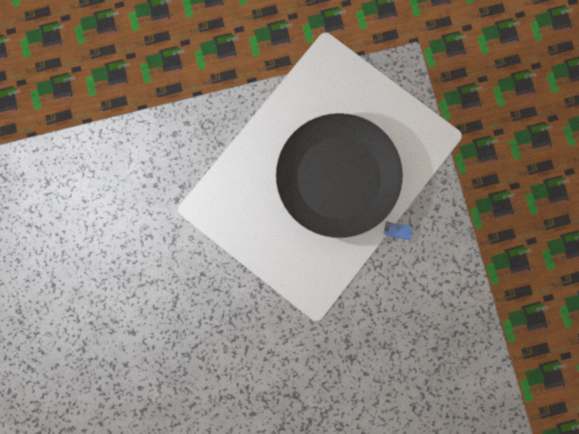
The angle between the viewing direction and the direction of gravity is 8°.
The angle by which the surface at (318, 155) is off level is 0°.
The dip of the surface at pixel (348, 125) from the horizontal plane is 35°.
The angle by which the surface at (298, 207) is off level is 33°.
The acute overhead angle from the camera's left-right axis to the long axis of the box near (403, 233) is 13°.
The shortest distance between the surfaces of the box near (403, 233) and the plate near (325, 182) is 0.019 m.
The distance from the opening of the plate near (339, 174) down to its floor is 0.029 m.
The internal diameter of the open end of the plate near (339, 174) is 0.234 m.
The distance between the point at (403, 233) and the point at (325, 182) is 0.178 m.
